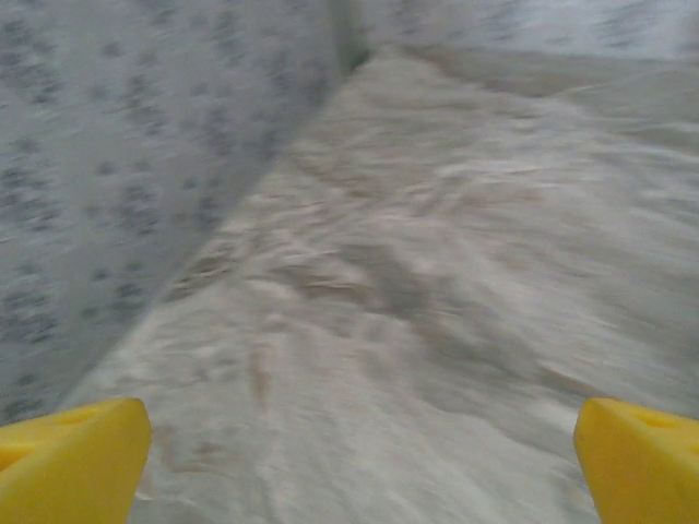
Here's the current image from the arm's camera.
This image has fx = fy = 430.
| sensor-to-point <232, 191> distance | 460 millimeters |
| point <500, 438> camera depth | 234 millimeters |
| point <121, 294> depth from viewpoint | 370 millimeters |
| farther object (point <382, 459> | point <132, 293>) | point <132, 293> |
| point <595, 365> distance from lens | 250 millimeters |
